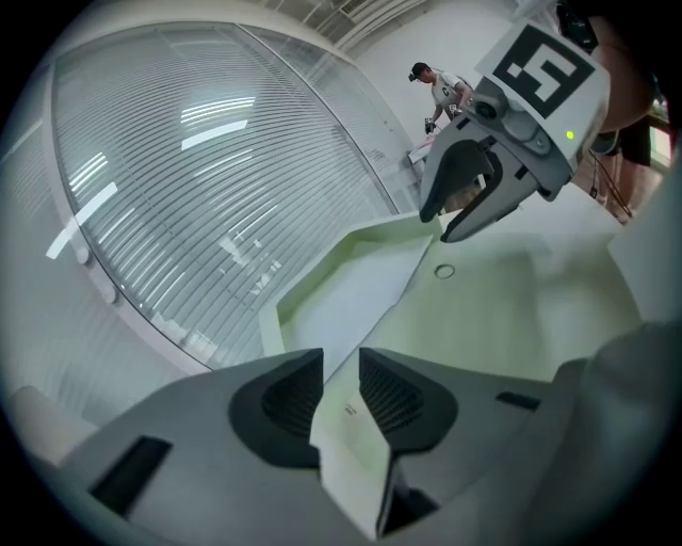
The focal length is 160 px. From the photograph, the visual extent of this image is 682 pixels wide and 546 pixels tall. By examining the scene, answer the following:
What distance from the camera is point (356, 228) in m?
0.329

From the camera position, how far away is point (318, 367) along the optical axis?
3.42 inches

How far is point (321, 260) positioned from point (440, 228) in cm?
22.0

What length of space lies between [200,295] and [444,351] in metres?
0.366

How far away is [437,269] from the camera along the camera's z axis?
19.3cm

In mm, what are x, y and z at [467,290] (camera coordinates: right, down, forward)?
(135, 18, 149)

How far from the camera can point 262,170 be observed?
351 mm

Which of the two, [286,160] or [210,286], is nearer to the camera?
[210,286]

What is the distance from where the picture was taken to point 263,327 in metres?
0.235

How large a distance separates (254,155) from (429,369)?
52.1cm

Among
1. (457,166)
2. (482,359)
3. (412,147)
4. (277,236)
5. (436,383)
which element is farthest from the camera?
(412,147)

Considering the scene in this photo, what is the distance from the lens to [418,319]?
161 mm

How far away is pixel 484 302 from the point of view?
12.8 cm

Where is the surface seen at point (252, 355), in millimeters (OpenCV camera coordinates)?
(-187, 169, 286)

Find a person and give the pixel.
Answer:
[434,83]

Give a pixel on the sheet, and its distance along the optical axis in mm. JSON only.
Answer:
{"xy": [352, 293], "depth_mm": 258}

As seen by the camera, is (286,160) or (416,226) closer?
(416,226)

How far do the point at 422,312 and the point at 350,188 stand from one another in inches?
23.86

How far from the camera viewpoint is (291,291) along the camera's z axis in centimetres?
29.4
